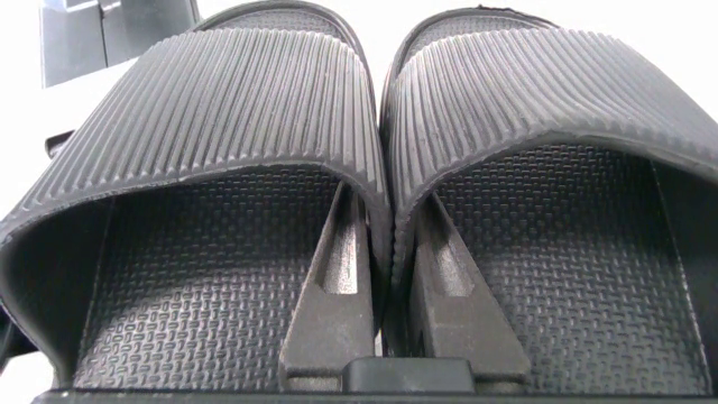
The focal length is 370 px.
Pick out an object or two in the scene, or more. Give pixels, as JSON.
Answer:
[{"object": "black slippers", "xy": [258, 124]}]

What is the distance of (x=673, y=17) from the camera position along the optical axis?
319 millimetres

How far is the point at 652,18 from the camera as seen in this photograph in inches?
12.78

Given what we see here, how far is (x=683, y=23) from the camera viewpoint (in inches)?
12.39
